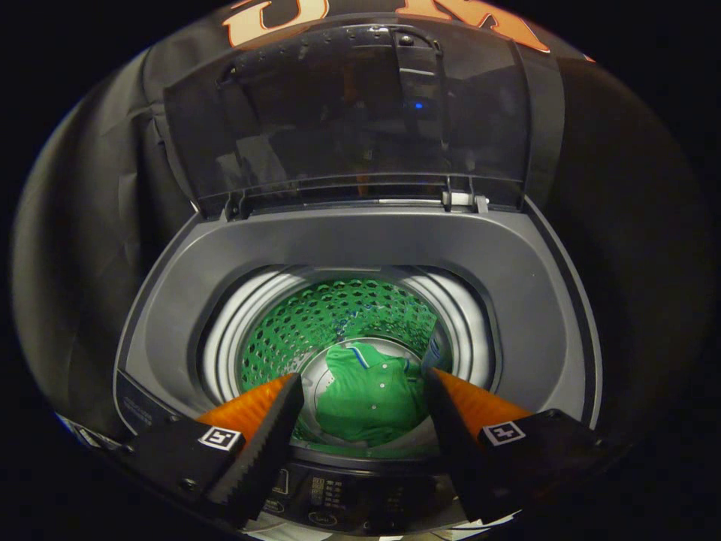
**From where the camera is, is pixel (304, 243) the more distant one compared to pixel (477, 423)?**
yes

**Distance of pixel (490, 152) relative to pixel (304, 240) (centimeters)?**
19.9 cm

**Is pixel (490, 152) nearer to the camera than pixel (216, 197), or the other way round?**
pixel (490, 152)

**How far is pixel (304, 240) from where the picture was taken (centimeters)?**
23.0 cm

